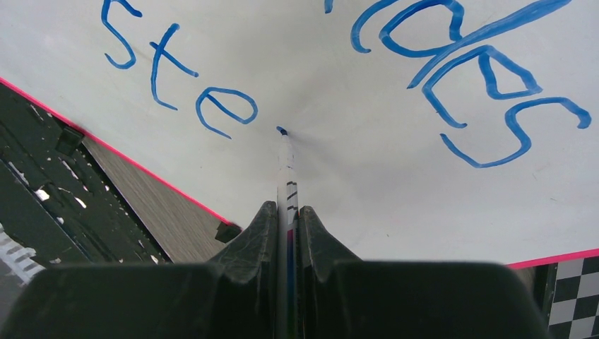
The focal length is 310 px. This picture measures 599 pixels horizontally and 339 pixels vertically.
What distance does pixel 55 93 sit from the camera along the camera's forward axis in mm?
230

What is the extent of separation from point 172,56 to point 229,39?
0.040 m

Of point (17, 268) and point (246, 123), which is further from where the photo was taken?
point (17, 268)

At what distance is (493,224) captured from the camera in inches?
7.14

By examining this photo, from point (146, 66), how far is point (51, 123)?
169 millimetres

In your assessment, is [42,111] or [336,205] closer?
[336,205]

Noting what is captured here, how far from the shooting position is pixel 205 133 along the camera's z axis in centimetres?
20.8

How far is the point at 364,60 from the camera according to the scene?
0.444 ft

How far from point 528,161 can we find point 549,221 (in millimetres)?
49

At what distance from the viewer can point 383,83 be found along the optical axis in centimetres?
14.0

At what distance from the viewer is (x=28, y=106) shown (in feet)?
0.898

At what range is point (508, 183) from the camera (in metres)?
0.157

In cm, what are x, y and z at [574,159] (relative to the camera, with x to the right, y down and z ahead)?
(12.4, -0.6, 13.5)

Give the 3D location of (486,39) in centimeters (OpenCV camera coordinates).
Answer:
(7.2, -5.0, 11.4)

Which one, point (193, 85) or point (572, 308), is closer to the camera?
point (193, 85)

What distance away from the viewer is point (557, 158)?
13.8 cm

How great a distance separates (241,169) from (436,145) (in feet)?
0.431

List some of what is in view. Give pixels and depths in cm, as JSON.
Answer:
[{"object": "blue marker", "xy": [286, 173], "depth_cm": 15.5}]
